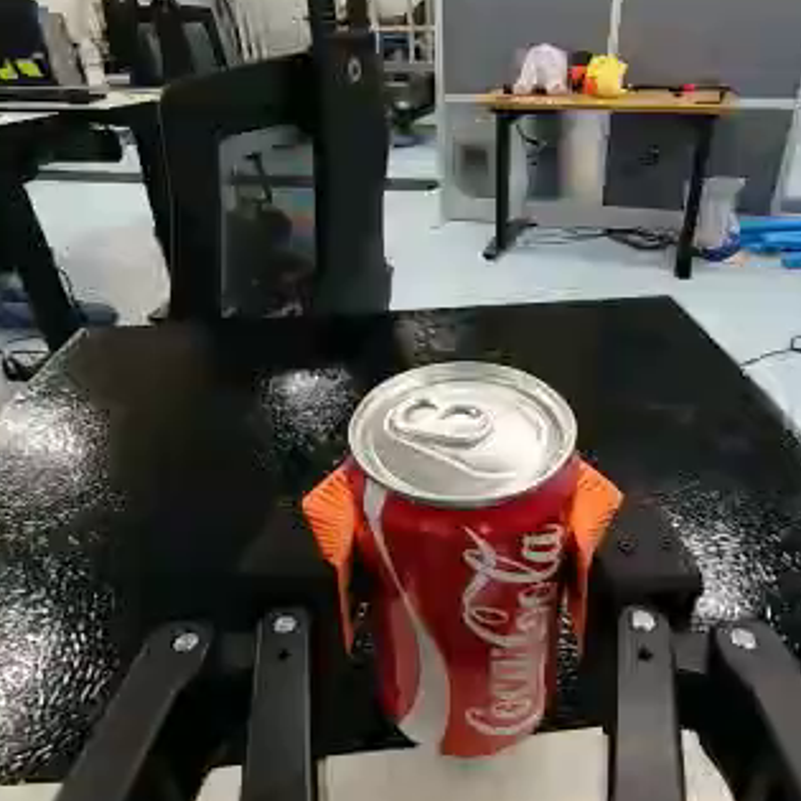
Give me the width of the red soda can located at [461, 469], please. Reply in plain English. The width of the red soda can located at [461, 469] is 47mm.
